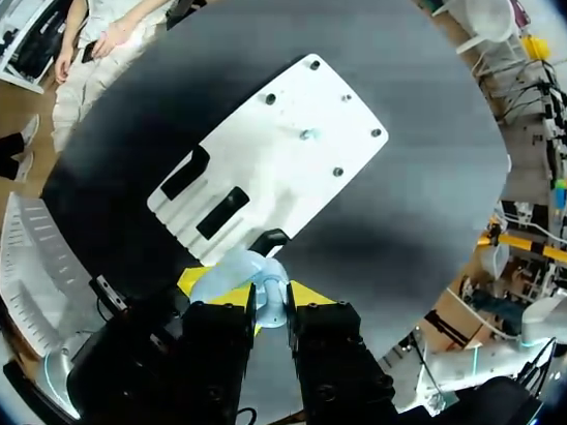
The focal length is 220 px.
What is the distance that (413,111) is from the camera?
27.9cm

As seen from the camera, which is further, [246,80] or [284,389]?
[284,389]

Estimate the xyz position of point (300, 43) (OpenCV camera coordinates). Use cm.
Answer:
(2.6, -23.8, 24.2)

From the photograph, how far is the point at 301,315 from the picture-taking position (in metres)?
0.084

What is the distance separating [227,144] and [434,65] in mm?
416

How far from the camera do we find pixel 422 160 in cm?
29.1

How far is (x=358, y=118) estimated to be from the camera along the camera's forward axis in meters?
0.259

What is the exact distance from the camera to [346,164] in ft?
0.869

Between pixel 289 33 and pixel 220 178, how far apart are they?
232 millimetres

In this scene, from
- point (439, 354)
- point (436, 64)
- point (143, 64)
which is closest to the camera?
point (143, 64)

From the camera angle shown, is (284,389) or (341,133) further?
(284,389)

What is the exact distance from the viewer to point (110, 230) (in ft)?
0.773

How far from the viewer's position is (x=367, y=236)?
0.289m

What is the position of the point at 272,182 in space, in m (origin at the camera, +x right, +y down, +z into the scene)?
(-0.013, -0.035, 0.254)

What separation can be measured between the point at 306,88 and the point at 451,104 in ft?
0.998

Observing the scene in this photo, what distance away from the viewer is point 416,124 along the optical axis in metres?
0.282

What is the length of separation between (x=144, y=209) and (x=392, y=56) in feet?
1.460

